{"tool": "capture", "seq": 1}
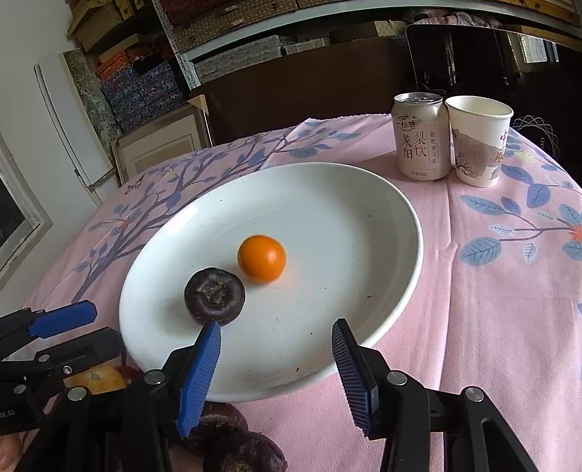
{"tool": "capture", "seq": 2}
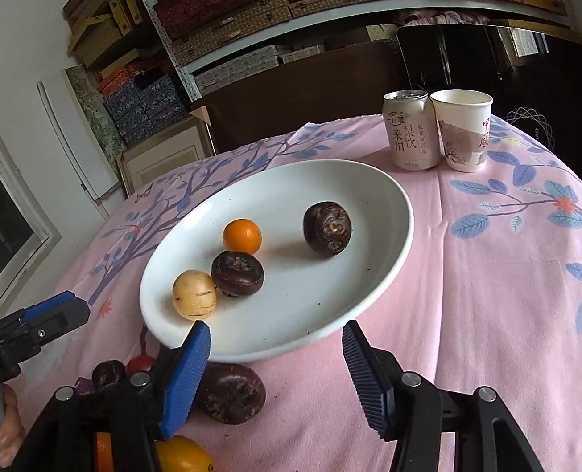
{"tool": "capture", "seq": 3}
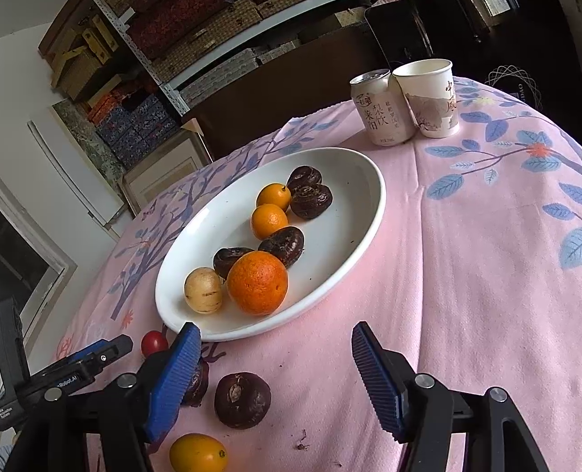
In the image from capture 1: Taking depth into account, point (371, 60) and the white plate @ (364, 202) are 883 millimeters apart.
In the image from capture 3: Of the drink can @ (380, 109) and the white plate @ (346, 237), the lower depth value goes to the white plate.
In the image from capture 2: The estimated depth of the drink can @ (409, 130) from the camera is 271 millimeters.
